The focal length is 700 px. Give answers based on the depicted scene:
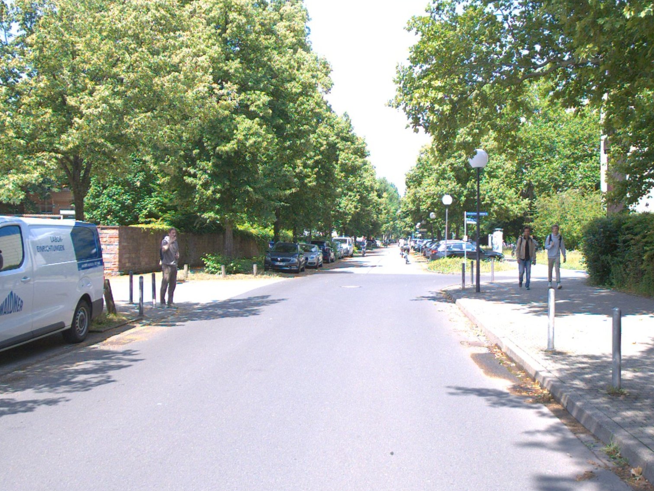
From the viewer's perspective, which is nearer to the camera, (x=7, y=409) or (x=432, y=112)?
(x=7, y=409)

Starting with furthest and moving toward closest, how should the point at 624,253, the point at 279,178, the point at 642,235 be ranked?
the point at 279,178 > the point at 624,253 > the point at 642,235

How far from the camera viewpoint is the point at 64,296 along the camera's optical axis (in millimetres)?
10754

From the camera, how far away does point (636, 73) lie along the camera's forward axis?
45.5ft

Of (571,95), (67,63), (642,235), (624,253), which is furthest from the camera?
(624,253)

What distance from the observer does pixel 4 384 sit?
327 inches

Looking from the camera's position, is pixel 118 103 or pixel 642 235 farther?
pixel 642 235

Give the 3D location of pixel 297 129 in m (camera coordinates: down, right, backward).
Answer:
(-5.04, -1.31, -32.09)

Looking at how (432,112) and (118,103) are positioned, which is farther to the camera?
(432,112)

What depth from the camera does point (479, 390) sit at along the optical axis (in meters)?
7.51

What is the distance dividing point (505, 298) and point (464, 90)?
17.3ft

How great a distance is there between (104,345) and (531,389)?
686 cm

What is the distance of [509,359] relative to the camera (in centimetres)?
985

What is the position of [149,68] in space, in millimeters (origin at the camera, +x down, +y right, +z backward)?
(-2948, -3104, -12425)

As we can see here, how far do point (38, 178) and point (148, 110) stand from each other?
4386mm

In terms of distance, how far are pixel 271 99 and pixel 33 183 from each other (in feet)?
78.4

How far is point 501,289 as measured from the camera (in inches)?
820

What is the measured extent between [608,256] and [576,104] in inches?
220

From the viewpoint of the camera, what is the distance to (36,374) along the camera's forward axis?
28.9 ft

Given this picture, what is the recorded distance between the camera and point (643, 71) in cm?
1331

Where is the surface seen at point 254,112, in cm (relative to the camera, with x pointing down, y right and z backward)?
(-527, -302, -2933)

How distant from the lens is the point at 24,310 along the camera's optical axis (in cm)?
962

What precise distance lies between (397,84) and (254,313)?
6002 millimetres
